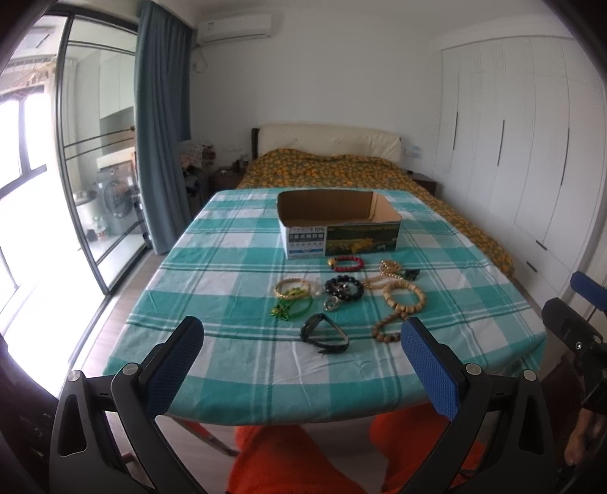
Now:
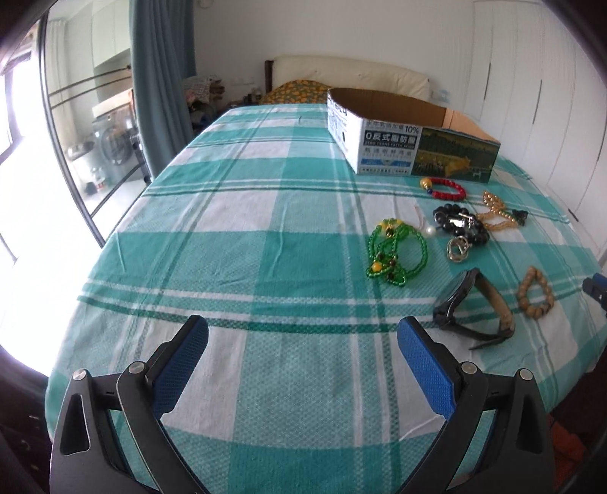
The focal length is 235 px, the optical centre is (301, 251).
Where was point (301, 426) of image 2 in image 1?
[232, 372]
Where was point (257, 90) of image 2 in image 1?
[244, 157]
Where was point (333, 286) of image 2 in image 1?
[255, 321]
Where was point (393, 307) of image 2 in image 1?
[281, 331]
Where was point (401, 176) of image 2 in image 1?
[318, 257]
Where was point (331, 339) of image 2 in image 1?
[249, 342]
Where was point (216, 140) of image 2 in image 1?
[205, 228]
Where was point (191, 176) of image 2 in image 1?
[190, 258]
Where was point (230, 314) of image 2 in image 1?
[209, 331]
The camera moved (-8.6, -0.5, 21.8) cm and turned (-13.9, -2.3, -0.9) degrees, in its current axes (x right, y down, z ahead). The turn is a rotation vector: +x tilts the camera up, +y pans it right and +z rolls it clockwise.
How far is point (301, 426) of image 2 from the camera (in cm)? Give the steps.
Same point in image 1: (232, 372)
Lens distortion: too large to triangulate
Depth ≈ 10.5 cm
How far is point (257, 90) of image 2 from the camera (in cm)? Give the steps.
Same point in image 1: (244, 157)
Lens distortion: too large to triangulate
Depth ≈ 206.8 cm
